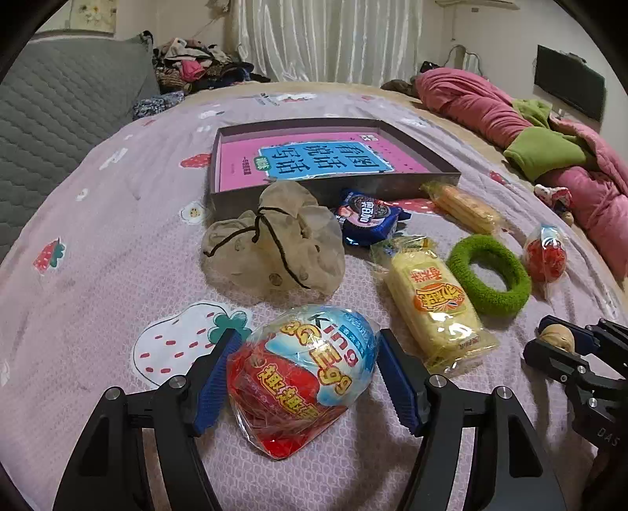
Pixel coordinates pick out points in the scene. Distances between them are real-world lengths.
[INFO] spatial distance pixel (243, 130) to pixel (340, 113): 25.7 centimetres
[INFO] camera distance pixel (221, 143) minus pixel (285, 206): 18.3 centimetres
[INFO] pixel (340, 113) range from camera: 47.7 centimetres
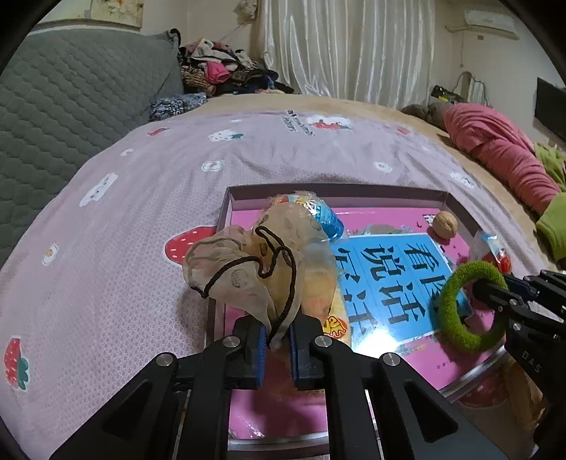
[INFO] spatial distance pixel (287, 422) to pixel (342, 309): 8.0 centimetres
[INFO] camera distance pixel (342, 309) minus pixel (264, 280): 3.4 centimetres
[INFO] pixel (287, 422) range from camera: 9.8 centimetres
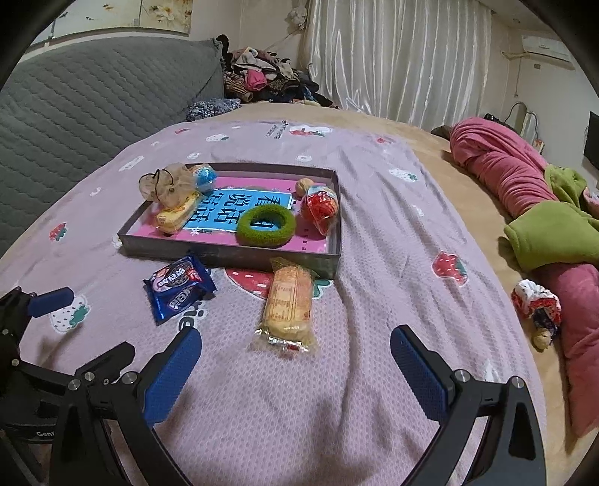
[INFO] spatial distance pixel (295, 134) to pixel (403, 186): 39.2 centimetres
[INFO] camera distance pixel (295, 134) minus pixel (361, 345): 45.4 centimetres
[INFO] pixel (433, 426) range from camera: 12.7 centimetres
